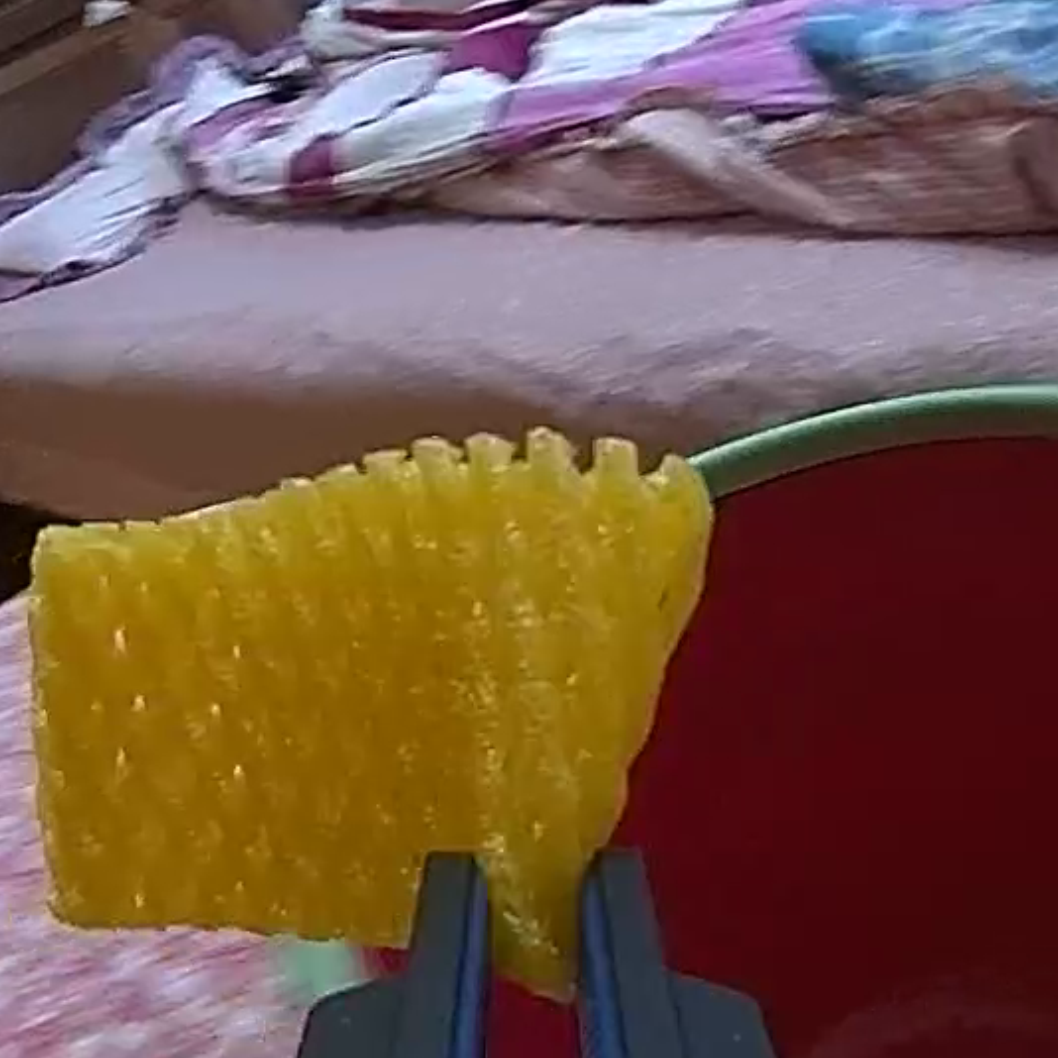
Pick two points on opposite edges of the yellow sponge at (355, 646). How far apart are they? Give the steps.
Real span ≈ 5.5 cm
Edge pixels: (313, 935), (384, 455)
Span in the image = √((384 - 313)² + (935 - 455)²) = 485 px
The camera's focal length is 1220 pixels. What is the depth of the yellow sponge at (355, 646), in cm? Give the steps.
Distance = focal length · real span / span in the image = 1220 · 5.5 / 485 = 13.8 cm
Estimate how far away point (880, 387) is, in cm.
63.8
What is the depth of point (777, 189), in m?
0.77
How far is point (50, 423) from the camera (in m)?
1.49
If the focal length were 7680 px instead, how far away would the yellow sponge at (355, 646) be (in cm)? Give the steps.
Distance = focal length · real span / span in the image = 7680 · 5.5 / 485 = 87.1 cm
